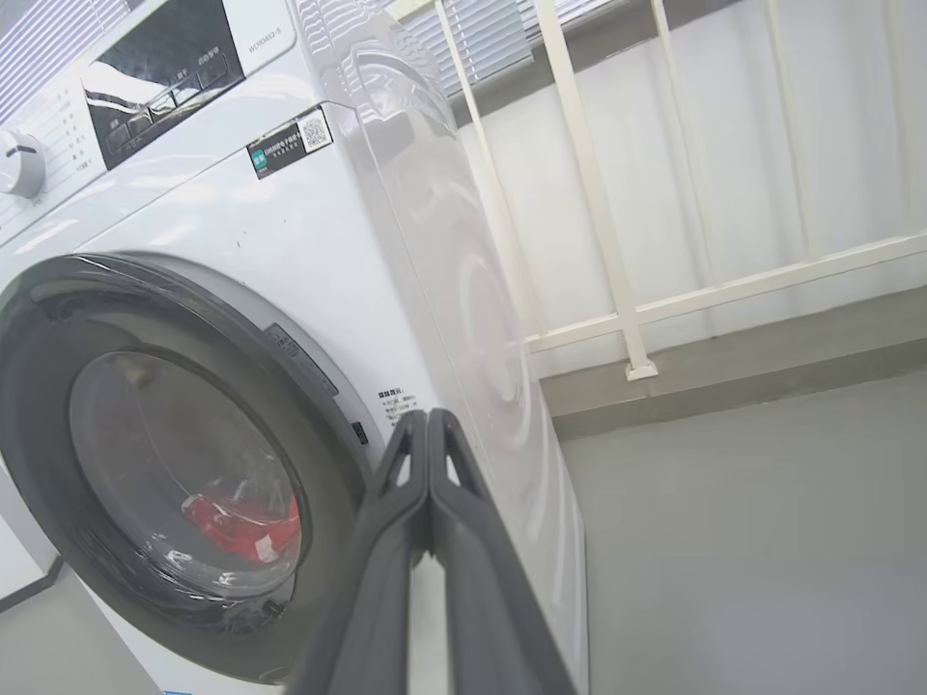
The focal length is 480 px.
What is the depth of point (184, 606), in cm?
55.5
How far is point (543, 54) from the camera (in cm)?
109.6
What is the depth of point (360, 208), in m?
0.318
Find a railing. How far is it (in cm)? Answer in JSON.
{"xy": [921, 237], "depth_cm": 95.7}
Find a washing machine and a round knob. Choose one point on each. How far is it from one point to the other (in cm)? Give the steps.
Washing machine: pixel (196, 264), depth ≈ 37.2 cm
Round knob: pixel (15, 148), depth ≈ 35.6 cm
Difference across the image ≈ 16.4 cm
Depth difference = 37.2 − 35.6 = 1.6 cm
Straight-line distance = √(difference across the image² + depth difference²) = √(16.4² + 1.6²) = 16.5 cm
